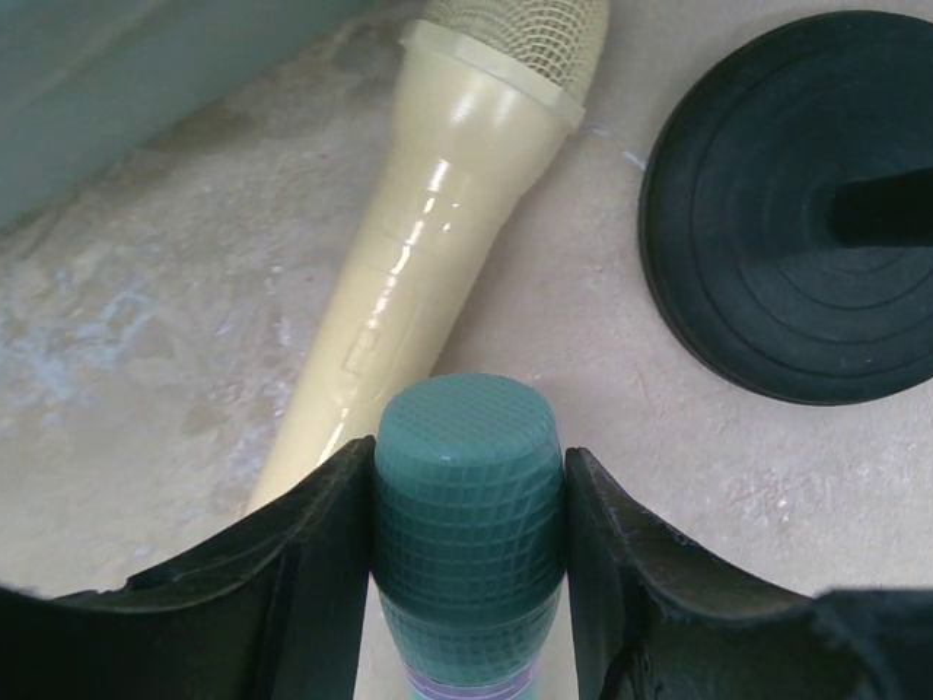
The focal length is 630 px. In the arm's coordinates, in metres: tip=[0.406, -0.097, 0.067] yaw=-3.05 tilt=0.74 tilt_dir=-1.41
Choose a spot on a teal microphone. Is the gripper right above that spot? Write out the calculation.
Teal microphone: pixel (468, 543)
Going straight down, the gripper lands at: (474, 456)
Error right in the image ~ 0.002 m
Error up in the image ~ -0.008 m
Image right, in the arm's axes = (cos(yaw), sin(yaw)) = (cos(-3.05), sin(-3.05)) = (-0.996, -0.091)
Image up, in the arm's axes = (-sin(yaw), cos(yaw)) = (0.091, -0.996)
Move = error right * image right + error up * image up = 0.002 * (-0.996, -0.091) + (-0.008) * (0.091, -0.996) = (-0.003, 0.008) m
New position = tip + move = (0.406, -0.097) + (-0.003, 0.008) = (0.403, -0.089) m
Distance to move = sqrt((-0.003)**2 + 0.008**2) = 0.009 m
Lined up (within 0.02 m)? 0.009 < 0.02, so yes
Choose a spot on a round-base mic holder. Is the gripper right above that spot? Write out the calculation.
Round-base mic holder: pixel (855, 197)
Going straight down, the gripper lands at: (474, 456)
Error right in the image ~ 0.094 m
Error up in the image ~ 0.063 m
Image right, in the arm's axes = (cos(yaw), sin(yaw)) = (cos(-3.05), sin(-3.05)) = (-0.996, -0.091)
Image up, in the arm's axes = (-sin(yaw), cos(yaw)) = (0.091, -0.996)
Move = error right * image right + error up * image up = 0.094 * (-0.996, -0.091) + 0.063 * (0.091, -0.996) = (-0.088, -0.071) m
New position = tip + move = (0.406, -0.097) + (-0.088, -0.071) = (0.318, -0.168) m
Distance to move = sqrt((-0.088)**2 + (-0.071)**2) = 0.113 m
Lined up (within 0.02 m)? 0.113 >= 0.02, so no
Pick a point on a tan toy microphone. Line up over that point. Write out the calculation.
Tan toy microphone: pixel (503, 54)
Going straight down, the gripper lands at: (474, 456)
Error right in the image ~ 0.006 m
Error up in the image ~ 0.092 m
Image right, in the arm's axes = (cos(yaw), sin(yaw)) = (cos(-3.05), sin(-3.05)) = (-0.996, -0.091)
Image up, in the arm's axes = (-sin(yaw), cos(yaw)) = (0.091, -0.996)
Move = error right * image right + error up * image up = 0.006 * (-0.996, -0.091) + 0.092 * (0.091, -0.996) = (0.002, -0.092) m
New position = tip + move = (0.406, -0.097) + (0.002, -0.092) = (0.408, -0.189) m
Distance to move = sqrt(0.002**2 + (-0.092)**2) = 0.092 m
Lined up before moving (within 0.02 m)? 0.092 >= 0.02, so no
